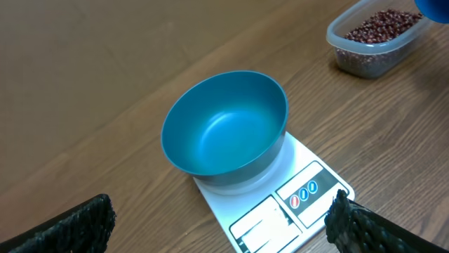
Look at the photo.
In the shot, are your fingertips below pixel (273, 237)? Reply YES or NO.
NO.
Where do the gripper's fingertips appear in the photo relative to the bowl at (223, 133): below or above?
The gripper's fingertips appear below the bowl at (223, 133) in the photo.
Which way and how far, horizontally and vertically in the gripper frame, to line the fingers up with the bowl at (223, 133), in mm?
The gripper should go 2 millimeters left and 93 millimeters down.
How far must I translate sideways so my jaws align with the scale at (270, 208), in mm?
56 millimeters right or so.
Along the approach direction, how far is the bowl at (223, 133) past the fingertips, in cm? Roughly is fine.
The bowl at (223, 133): 24 centimeters.
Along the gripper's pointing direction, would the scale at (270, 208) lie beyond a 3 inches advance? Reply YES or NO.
YES
